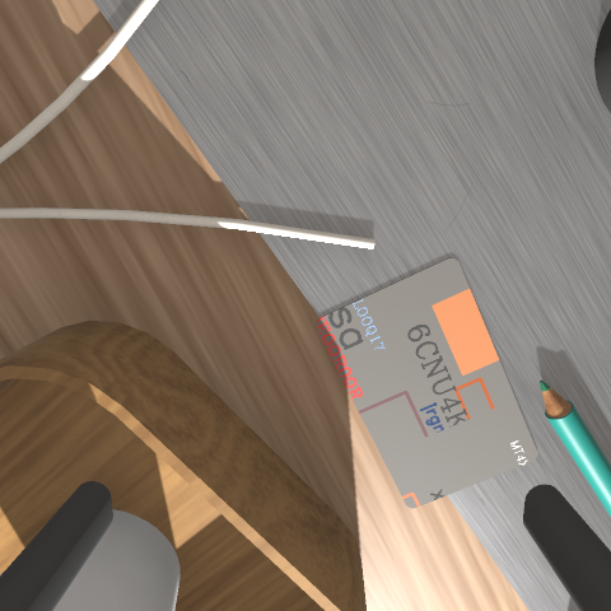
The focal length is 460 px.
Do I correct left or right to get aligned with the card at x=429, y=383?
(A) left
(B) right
B
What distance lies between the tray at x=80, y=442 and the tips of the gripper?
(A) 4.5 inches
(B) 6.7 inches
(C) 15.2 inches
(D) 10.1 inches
A
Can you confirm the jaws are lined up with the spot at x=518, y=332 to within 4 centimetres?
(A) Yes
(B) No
B
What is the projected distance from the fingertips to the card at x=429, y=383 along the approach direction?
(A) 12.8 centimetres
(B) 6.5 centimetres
B
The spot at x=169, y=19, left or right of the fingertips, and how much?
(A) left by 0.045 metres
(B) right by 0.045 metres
A
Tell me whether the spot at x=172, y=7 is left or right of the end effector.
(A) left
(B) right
A
